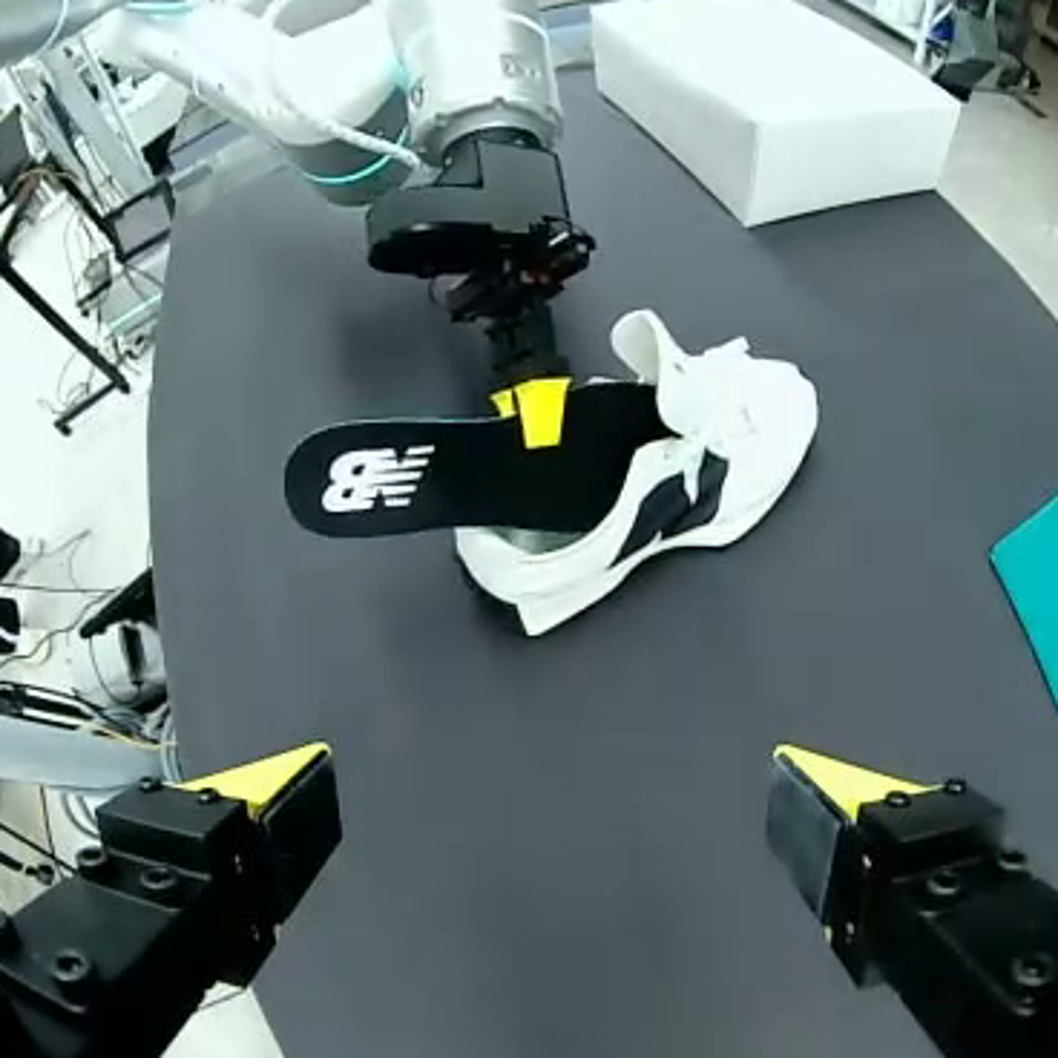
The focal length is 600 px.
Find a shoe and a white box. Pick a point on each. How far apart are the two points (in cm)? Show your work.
Shoe: at (737, 412), depth ≈ 38.2 cm
White box: at (777, 104), depth ≈ 42.6 cm
Gap across the image ≈ 33.0 cm
Depth gap = 42.6 - 38.2 = 4.4 cm
Total distance = √(gap across the image² + depth gap²) = √(33.0² + 4.4²) = 33.3 cm
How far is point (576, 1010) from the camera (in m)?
0.32
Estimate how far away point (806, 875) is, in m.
0.09
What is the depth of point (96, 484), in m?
1.53
